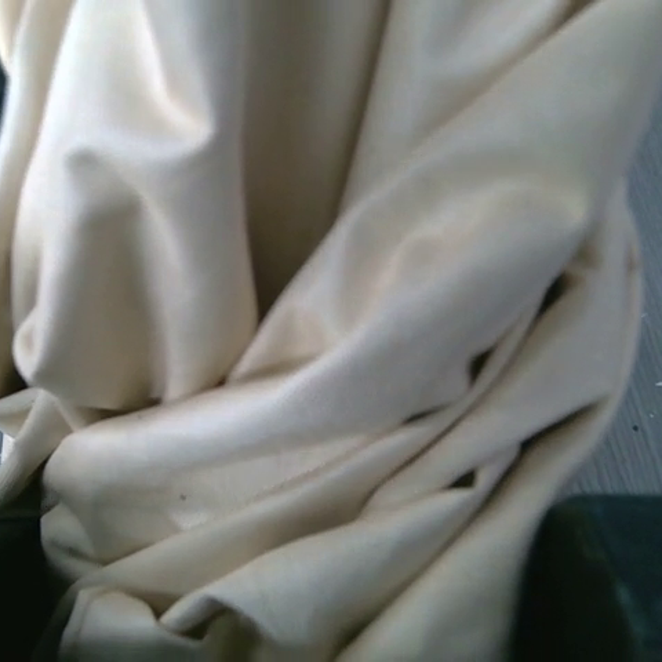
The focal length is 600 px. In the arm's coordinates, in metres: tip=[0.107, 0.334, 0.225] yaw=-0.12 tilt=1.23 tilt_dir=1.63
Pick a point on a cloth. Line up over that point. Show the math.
Cloth: at (392, 240)
Where the gripper would land: (414, 465)
Error right in the image ≈ 0.058 m (measured in the arm's xy plane; from this camera angle, the point appears left of the landing spot)
Error up in the image ≈ -0.001 m
Image right, in the arm's axes = (cos(yaw), sin(yaw)) = (cos(-0.12), sin(-0.12)) = (0.993, -0.120)
Image up, in the arm's axes = (-sin(yaw), cos(yaw)) = (0.120, 0.993)
Move = error right * image right + error up * image up = 0.058 * (0.993, -0.120) + (-0.001) * (0.120, 0.993) = (0.057, -0.008) m
Target = tip + move = (0.107, 0.334) + (0.057, -0.008) = (0.164, 0.326) m
Distance to move = sqrt(0.057^2 + (-0.008)^2) = 0.058 m
Lined up before moving (within 0.02 m)? 0.058 >= 0.02, so no
